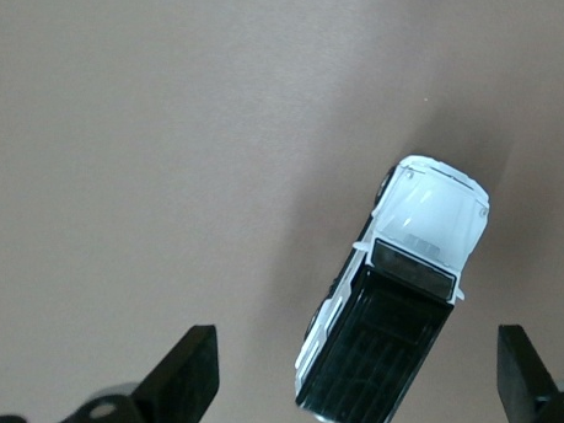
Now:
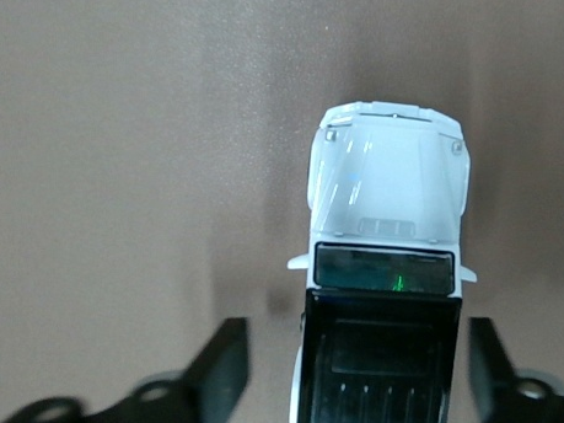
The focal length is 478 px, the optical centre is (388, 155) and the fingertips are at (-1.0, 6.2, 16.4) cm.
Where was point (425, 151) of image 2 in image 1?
[463, 208]
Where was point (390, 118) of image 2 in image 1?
[448, 178]
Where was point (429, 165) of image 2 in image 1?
[462, 217]
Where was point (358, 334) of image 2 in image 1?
[384, 303]
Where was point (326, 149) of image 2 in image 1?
[403, 182]
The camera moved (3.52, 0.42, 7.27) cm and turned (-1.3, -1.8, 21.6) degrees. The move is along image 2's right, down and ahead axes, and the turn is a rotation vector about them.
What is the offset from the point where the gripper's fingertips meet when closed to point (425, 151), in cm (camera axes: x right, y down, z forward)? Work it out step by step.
Match in image 1: (463, 208)
Lens distortion: small
Without the rotation = (463, 208) rotated by (1.3, 1.8, -21.6) degrees = (490, 163)
Parallax in x = 490 - 425 = 65 px
Pixels from centre = 490 - 388 = 102 px
Depth = (focal length * move right - pixels from centre * move ahead) / parallax = (478 * 3.52 - 102 * 7.27) / 65 = (1682.56 - 741.54) / 65 = 941.02 / 65 = 14.5 cm
Right of the camera = (x - centre x) * depth / focal length = (425 - 388) * 14.5 / 478 = 1.1 cm
Down from the camera = (y - centre y) * depth / focal length = (151 - 155) * 14.5 / 478 = -0.1 cm
From the fingertips = (right, down, depth) - fingertips = (1.1, -0.1, 14.5) - (-1.0, 6.2, 16.4) = (2.1, -6.3, -1.9) cm
Between the fingers? no
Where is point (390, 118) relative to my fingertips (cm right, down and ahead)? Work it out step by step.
Match in image 1: (448, 178)
Lens distortion: small
Without the rotation = (448, 178) rotated by (1.3, 1.8, -21.6) degrees = (465, 141)
Parallax in x = 465 - 390 = 75 px
Pixels from centre = 465 - 388 = 77 px
Depth = (focal length * move right - pixels from centre * move ahead) / parallax = (478 * 3.52 - 77 * 7.27) / 75 = (1682.56 - 559.79) / 75 = 1122.77 / 75 = 15.0 cm
Right of the camera = (x - centre x) * depth / focal length = (390 - 388) * 15.0 / 478 = 0.1 cm
Down from the camera = (y - centre y) * depth / focal length = (118 - 155) * 15.0 / 478 = -1.2 cm
From the fingertips = (right, down, depth) - fingertips = (0.1, -1.2, 15.0) - (-1.0, 6.2, 16.4) = (1.1, -7.4, -1.4) cm
Between the fingers? no
